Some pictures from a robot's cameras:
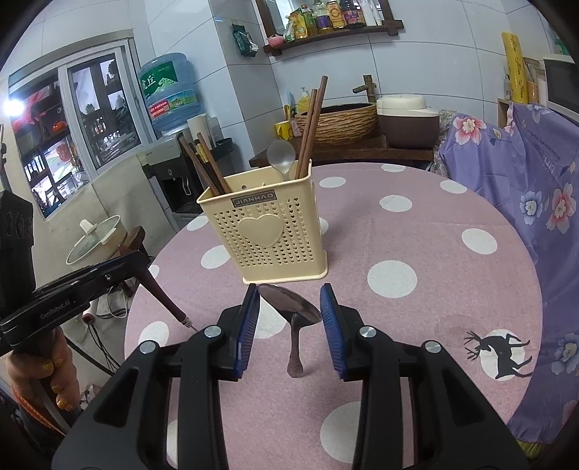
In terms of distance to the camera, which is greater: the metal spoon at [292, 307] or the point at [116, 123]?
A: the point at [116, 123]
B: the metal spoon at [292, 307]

A

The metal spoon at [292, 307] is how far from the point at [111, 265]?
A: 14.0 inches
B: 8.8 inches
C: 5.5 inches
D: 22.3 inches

C

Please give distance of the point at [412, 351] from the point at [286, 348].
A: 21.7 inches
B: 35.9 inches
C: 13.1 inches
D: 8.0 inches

D

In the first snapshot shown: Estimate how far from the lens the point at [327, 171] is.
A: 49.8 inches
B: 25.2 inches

B

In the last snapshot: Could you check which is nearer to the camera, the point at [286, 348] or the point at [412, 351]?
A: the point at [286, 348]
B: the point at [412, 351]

B

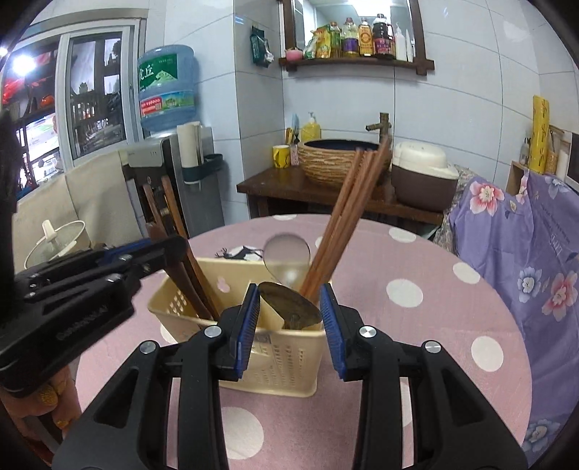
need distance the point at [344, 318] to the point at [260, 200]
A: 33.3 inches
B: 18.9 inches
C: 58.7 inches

A

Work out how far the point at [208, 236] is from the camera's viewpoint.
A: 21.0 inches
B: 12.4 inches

A

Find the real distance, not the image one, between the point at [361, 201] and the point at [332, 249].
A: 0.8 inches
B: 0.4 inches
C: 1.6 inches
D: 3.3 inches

C

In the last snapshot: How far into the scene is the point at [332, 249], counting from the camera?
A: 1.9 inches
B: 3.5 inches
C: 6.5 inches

C

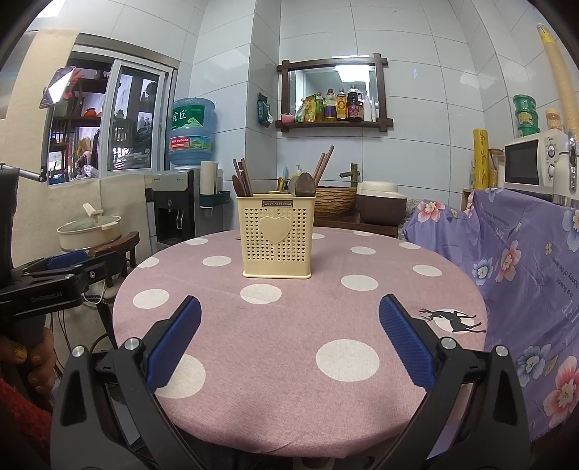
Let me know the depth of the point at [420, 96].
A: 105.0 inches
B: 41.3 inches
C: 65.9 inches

B

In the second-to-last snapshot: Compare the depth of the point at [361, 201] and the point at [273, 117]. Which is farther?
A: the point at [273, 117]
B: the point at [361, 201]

A

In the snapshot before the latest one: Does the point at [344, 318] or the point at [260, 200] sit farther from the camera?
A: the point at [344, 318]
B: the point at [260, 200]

B

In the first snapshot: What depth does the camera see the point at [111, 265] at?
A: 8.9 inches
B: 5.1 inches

B

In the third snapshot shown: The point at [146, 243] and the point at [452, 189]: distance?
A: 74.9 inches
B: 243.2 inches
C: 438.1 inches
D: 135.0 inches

A

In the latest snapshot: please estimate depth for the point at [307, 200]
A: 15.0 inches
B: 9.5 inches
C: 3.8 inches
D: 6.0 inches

A

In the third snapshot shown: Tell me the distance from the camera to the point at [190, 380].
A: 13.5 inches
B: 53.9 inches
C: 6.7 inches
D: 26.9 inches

C

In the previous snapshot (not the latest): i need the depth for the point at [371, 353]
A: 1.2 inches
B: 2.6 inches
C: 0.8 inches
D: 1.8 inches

B

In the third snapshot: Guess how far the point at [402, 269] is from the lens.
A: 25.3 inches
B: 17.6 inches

B

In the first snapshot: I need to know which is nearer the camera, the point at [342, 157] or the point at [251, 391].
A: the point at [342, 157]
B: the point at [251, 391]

B

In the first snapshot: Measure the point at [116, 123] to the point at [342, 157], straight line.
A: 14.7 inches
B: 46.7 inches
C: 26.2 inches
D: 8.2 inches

B

